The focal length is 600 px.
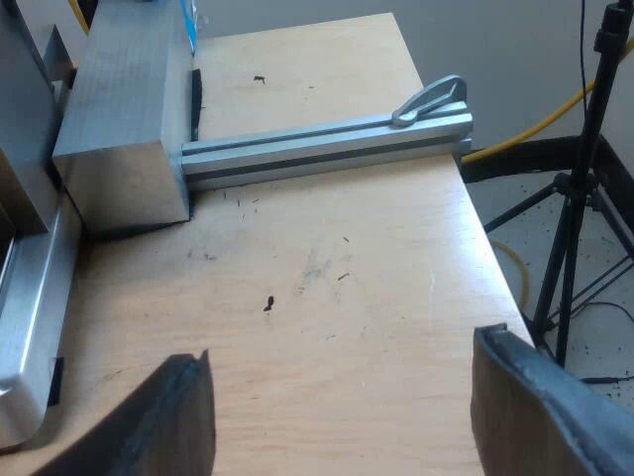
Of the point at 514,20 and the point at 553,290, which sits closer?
the point at 553,290

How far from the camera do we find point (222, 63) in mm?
656

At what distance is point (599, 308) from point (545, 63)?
1.863ft

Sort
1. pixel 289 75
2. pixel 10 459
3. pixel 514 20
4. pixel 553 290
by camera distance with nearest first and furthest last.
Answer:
pixel 10 459, pixel 289 75, pixel 553 290, pixel 514 20

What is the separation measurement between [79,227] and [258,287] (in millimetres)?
145

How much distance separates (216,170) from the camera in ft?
1.612

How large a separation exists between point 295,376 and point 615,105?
1.409 meters

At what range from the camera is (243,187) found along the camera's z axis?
510 mm

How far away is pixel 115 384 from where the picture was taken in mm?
387

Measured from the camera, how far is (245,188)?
509 mm

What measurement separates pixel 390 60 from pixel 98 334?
1.310ft

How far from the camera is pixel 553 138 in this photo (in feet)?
5.249

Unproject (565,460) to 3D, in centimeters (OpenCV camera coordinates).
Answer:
(3.1, 2.8, 8.0)

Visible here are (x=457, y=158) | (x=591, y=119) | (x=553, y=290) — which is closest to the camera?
(x=457, y=158)

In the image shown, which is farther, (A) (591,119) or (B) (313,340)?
(A) (591,119)

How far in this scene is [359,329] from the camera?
1.307 ft

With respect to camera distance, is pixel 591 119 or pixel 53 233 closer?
pixel 53 233

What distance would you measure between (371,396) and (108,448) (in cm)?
29.7

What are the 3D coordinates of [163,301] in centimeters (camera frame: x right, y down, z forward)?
(-11.5, 3.8, 43.2)

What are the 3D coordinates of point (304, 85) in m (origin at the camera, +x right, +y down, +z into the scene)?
(-0.022, -0.165, 0.612)

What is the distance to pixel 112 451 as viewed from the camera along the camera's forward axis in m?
0.079

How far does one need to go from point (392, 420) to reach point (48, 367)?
8.14 inches

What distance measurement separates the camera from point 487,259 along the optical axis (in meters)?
0.431
